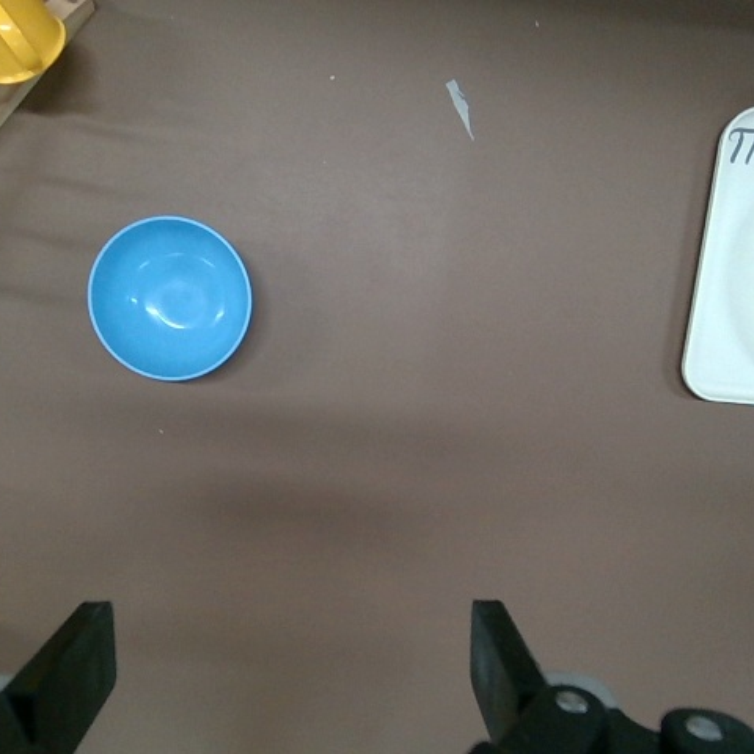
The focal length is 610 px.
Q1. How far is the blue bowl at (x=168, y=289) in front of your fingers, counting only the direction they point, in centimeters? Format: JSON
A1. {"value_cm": 38.2}

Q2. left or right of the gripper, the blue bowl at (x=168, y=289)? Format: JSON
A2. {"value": "left"}

